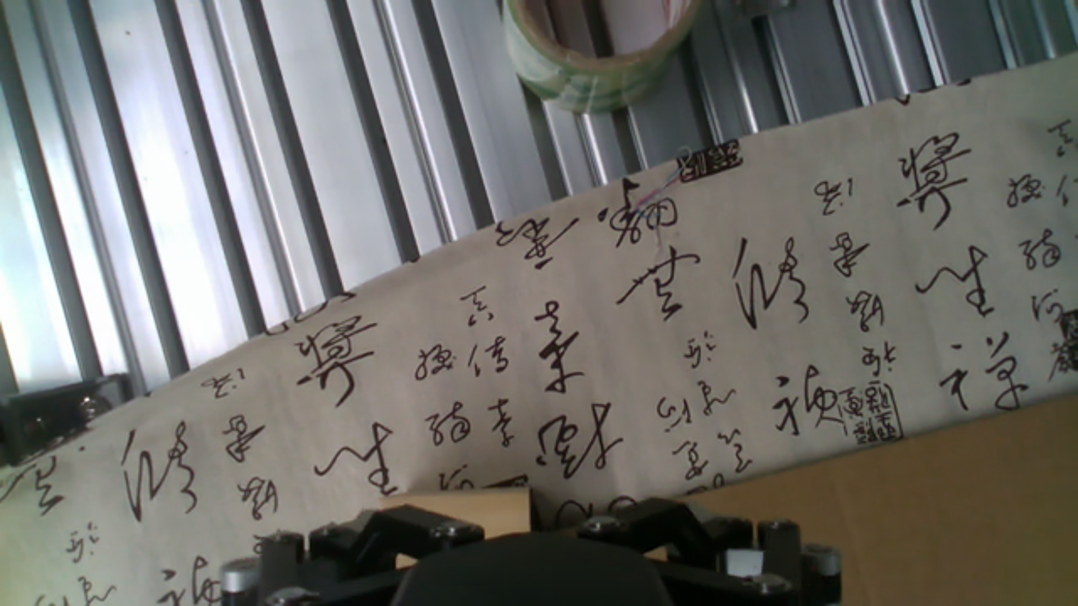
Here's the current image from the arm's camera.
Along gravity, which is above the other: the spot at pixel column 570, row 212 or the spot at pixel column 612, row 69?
spot at pixel column 612, row 69
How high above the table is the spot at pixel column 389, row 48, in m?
0.000
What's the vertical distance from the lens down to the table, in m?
0.373
